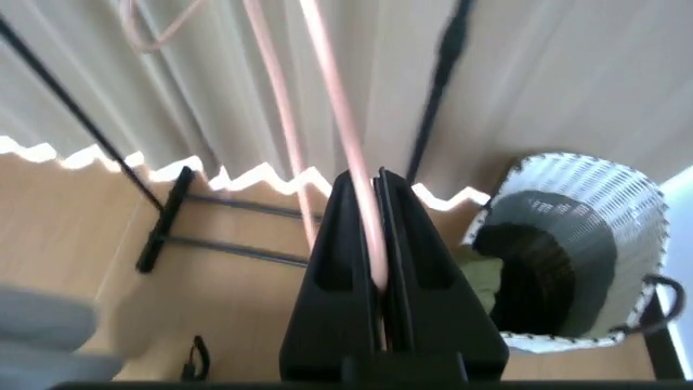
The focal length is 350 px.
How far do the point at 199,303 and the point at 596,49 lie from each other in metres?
1.153

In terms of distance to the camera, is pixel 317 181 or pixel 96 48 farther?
pixel 317 181

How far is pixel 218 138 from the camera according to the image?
100.5 centimetres

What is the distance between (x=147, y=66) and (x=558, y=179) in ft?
3.175

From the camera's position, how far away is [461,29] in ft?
1.438

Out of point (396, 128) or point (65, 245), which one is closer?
point (396, 128)

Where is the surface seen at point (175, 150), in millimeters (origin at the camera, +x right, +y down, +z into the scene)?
(-530, -145, 1092)

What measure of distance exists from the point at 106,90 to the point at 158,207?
41.0 centimetres

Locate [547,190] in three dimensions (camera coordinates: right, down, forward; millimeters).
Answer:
(491, -16, 859)

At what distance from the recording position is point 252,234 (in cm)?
113.8

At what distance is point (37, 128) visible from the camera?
41.44 inches

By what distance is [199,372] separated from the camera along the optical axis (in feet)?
3.115

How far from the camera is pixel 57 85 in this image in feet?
2.546

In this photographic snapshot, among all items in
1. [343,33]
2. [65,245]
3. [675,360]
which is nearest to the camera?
[343,33]

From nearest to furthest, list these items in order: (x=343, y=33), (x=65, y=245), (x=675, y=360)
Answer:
(x=343, y=33) < (x=675, y=360) < (x=65, y=245)

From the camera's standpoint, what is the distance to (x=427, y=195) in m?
1.191

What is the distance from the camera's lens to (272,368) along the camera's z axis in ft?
3.139

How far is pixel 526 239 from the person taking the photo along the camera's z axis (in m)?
1.003

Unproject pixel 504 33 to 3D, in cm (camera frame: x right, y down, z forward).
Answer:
(29.3, -30.5, 65.3)

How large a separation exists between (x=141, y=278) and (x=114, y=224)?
0.231 metres

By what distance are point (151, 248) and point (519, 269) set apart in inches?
44.32

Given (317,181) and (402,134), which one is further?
(317,181)

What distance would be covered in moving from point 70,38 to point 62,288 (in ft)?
2.482
